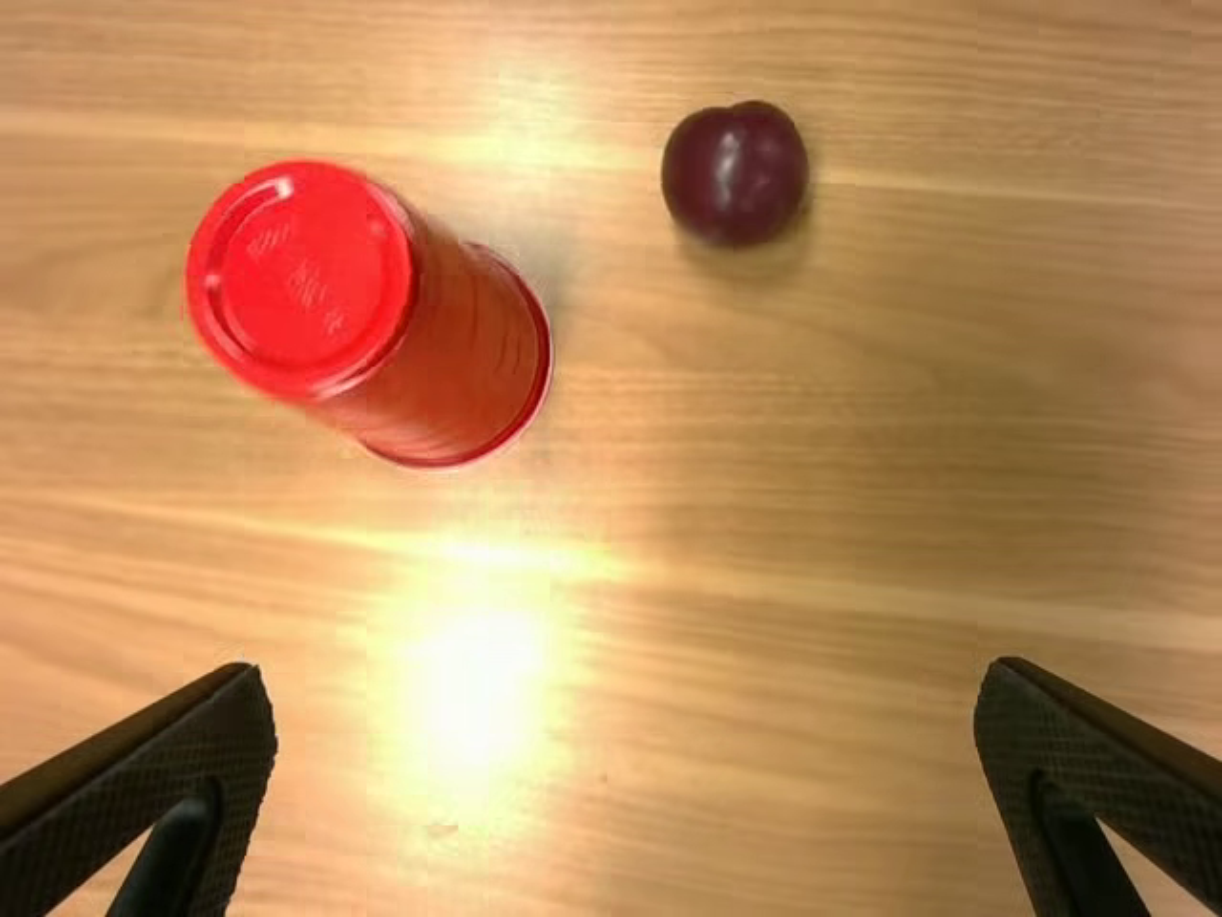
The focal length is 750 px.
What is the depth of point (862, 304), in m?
0.292
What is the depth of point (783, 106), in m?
0.297
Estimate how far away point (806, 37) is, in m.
0.298
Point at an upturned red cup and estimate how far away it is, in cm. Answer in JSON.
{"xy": [365, 316], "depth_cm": 19.1}
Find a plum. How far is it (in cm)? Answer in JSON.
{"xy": [736, 172], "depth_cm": 25.6}
